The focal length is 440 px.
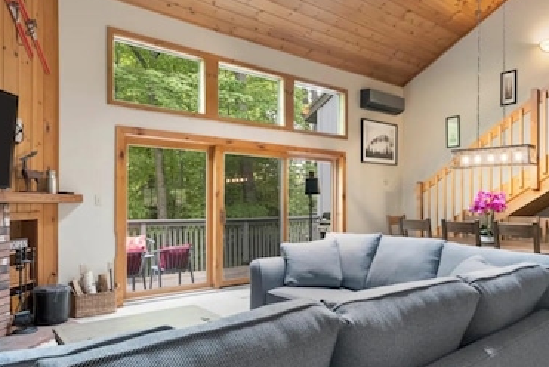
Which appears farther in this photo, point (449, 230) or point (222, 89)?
point (222, 89)

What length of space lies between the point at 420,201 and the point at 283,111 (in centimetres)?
251

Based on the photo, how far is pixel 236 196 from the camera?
5544 millimetres

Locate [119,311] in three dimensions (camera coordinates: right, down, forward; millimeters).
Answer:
(-1475, 1233, 4306)

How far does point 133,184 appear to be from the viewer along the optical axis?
4.82 meters

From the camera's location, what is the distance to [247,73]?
5.67 meters

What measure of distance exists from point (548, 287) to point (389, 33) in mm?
5153

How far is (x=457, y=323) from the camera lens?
1.28 metres

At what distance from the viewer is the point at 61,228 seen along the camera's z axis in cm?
419

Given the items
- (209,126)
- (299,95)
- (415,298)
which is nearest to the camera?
(415,298)

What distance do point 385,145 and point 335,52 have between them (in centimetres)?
180

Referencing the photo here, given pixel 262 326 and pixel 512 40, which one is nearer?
pixel 262 326

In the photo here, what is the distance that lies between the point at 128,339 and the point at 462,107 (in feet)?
22.2

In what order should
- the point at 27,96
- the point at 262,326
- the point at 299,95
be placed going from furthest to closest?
the point at 299,95, the point at 27,96, the point at 262,326

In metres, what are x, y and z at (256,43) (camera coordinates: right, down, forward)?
(-0.20, -1.73, 5.63)

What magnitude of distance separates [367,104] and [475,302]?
18.7 ft

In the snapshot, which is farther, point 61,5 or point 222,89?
point 222,89

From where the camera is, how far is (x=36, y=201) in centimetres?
362

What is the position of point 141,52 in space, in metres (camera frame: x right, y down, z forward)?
(-1.40, -1.38, 4.89)

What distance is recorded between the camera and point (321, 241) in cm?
364

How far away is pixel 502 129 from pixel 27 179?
5357 millimetres

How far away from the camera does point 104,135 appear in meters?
4.47

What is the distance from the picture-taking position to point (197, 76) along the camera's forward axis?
524cm
